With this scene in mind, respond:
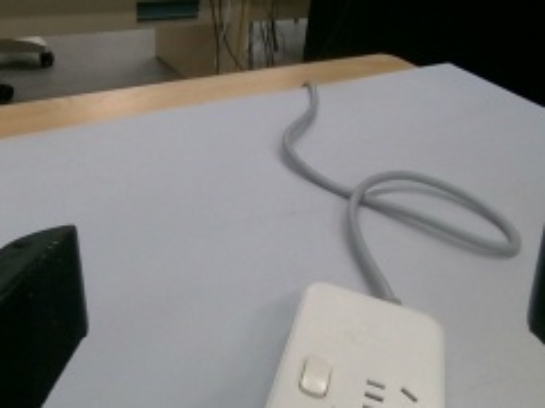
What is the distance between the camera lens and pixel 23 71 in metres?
1.781

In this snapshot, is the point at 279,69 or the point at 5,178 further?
the point at 279,69

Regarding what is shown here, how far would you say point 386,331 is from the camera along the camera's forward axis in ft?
0.771

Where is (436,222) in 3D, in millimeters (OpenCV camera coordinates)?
(118, 13, 360)

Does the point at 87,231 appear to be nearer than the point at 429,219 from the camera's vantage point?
Yes

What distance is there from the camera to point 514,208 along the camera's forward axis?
403 millimetres

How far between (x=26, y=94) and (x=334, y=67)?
1366 mm

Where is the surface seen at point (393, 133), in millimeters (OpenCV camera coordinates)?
(115, -68, 479)

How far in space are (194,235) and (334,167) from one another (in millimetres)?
148

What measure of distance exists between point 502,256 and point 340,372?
0.629 feet

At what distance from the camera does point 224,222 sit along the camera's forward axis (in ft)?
1.078

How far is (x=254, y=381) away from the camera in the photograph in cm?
23.3

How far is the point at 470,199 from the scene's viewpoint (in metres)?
0.394

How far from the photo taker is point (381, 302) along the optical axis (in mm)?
251

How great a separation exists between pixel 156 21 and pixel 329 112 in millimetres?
1162

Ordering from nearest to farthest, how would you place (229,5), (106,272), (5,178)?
(106,272) < (5,178) < (229,5)

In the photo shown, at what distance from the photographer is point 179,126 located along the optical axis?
42.4 cm

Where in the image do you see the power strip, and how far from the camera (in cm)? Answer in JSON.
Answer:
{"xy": [354, 397], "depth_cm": 20.2}
